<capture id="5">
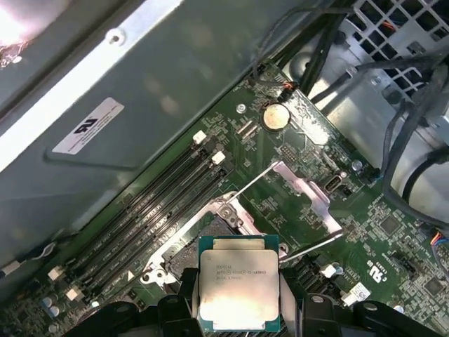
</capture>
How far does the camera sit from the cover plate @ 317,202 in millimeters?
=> 216 millimetres
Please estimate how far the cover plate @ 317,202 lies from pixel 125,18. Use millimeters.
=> 186 millimetres
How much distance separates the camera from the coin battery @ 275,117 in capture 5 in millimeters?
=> 213 millimetres
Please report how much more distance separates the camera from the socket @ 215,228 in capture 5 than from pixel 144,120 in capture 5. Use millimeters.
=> 66 millimetres
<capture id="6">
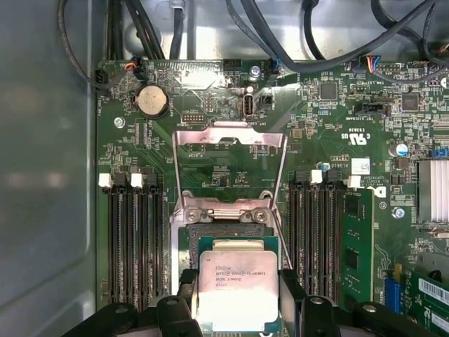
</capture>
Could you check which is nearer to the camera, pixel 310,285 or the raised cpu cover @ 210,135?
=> the raised cpu cover @ 210,135
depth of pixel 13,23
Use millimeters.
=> 120 millimetres
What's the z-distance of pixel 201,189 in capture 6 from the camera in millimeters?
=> 193 millimetres
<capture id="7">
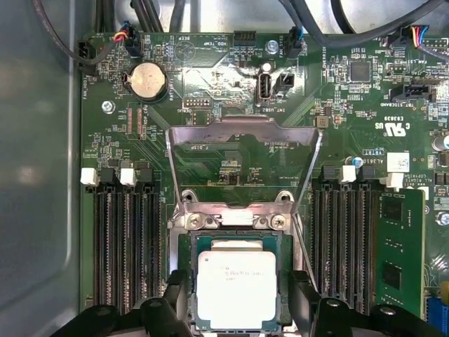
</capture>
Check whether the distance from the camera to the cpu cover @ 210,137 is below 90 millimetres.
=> no
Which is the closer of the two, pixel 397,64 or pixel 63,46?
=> pixel 63,46
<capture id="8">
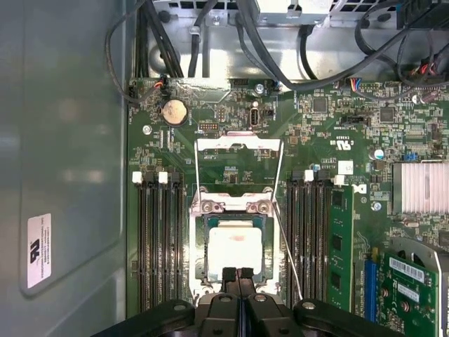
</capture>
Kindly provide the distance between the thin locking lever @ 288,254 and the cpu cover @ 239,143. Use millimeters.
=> 100 millimetres
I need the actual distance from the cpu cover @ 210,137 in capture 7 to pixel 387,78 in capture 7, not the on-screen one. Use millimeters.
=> 109 millimetres
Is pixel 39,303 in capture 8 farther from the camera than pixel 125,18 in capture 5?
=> yes
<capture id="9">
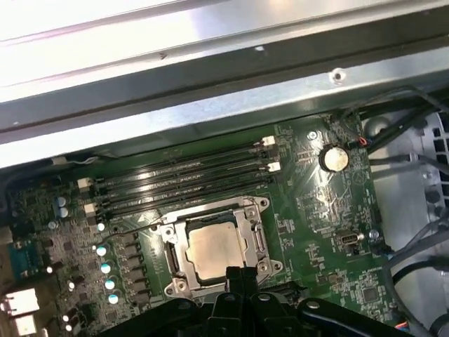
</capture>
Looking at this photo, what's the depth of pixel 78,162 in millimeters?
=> 208 millimetres
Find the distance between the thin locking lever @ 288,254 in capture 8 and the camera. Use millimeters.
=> 232 millimetres
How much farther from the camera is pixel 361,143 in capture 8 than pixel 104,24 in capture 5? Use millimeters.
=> 164 millimetres
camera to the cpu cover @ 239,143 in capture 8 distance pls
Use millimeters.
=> 231 millimetres
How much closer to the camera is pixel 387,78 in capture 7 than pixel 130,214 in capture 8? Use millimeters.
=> 72 millimetres
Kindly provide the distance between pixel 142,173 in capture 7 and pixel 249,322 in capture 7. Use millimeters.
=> 99 millimetres
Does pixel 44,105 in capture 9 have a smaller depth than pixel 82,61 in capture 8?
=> yes
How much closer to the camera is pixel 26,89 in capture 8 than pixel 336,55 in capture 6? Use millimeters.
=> 95 millimetres
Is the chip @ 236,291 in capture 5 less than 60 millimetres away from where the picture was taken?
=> no
